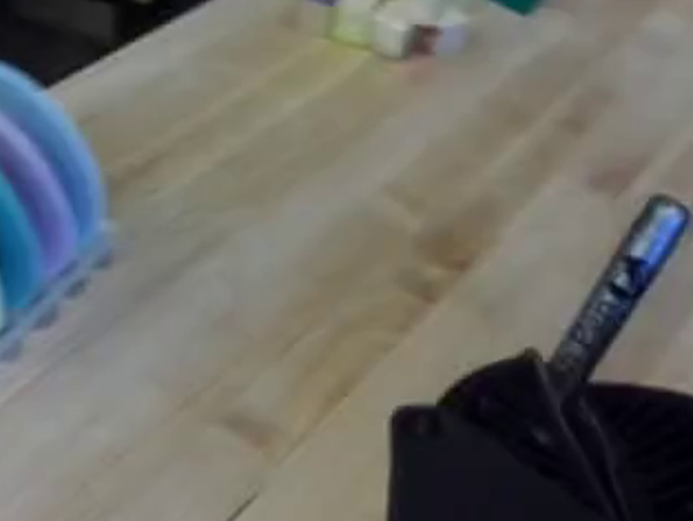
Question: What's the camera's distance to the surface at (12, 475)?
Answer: The depth is 41.5 cm.

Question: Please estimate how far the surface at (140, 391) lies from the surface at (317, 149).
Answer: roughly 21.7 cm

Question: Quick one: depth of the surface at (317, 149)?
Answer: About 57.6 cm from the camera.

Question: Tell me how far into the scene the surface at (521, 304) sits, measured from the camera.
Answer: Close to 51.8 cm.

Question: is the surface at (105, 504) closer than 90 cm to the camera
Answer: yes

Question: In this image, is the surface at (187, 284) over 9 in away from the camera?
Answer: yes

